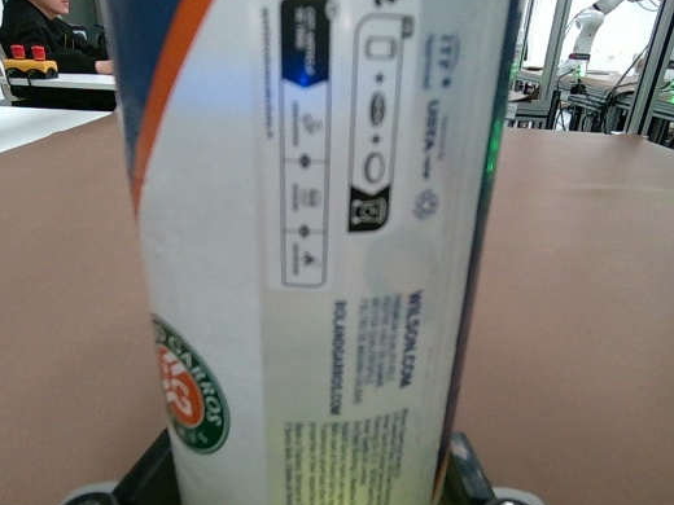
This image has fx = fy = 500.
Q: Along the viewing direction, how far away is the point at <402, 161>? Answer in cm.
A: 7.3
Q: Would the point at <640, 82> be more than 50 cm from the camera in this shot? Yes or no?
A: Yes.
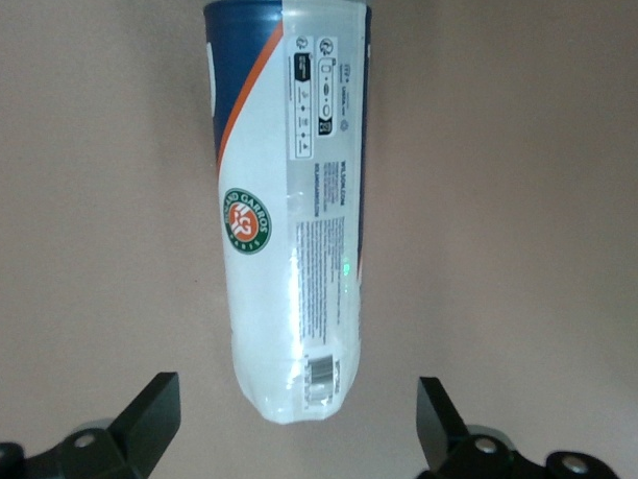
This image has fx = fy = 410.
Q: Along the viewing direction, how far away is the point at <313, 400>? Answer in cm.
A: 21.2
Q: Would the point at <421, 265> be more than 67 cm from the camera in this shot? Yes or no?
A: No.
